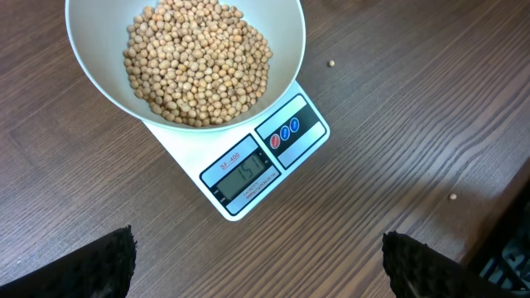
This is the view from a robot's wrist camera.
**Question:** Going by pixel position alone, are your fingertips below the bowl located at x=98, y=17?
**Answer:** yes

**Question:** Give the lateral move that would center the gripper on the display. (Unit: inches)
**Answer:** 0.6 in left

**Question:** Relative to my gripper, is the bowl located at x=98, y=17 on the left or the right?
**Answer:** left

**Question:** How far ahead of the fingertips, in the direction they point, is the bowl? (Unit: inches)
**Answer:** 6.0 in

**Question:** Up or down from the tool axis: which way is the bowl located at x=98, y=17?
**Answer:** up

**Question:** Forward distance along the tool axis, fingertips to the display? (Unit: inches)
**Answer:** 6.6 in

